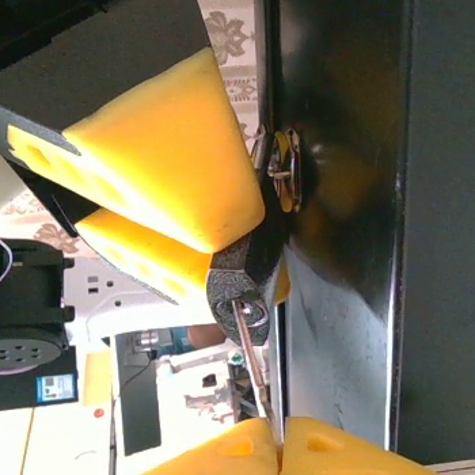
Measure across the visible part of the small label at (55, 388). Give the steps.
Physical size ≈ 6.5 cm
Opposite edges: (37, 388), (73, 388)
Size in pixels = 73 − 37 = 36 px
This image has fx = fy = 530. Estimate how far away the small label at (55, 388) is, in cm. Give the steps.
Depth = focal length × physical size / size in pixels = 530 × 6.5 / 36 = 95.7 cm
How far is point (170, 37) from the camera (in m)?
0.11
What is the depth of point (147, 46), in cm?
11.3
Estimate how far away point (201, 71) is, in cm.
10.6
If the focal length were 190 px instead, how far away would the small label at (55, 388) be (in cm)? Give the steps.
Depth = focal length × physical size / size in pixels = 190 × 6.5 / 36 = 34.3 cm
